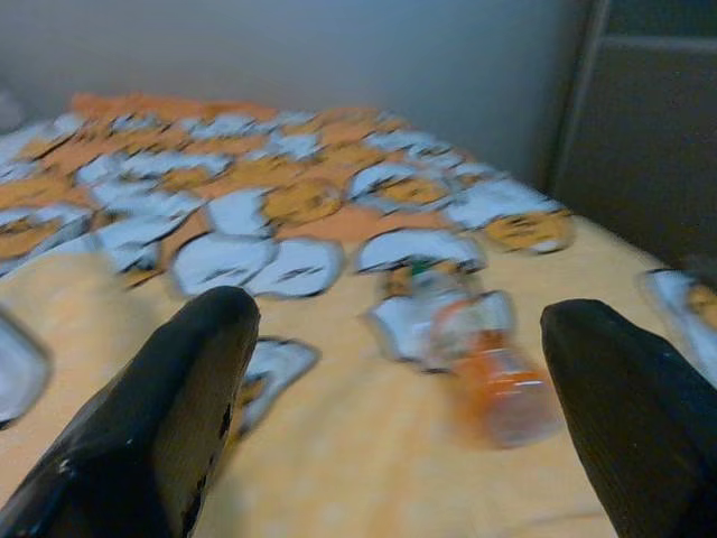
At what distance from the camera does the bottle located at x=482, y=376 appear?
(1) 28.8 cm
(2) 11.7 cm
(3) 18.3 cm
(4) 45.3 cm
1
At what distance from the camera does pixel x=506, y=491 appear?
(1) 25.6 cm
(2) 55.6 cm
1
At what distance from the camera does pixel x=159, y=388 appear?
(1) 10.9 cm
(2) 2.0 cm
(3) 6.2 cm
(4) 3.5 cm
3
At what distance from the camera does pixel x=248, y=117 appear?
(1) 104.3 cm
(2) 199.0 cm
1
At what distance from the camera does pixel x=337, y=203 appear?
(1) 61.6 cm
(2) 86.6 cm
1
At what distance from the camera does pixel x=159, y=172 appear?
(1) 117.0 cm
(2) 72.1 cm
2
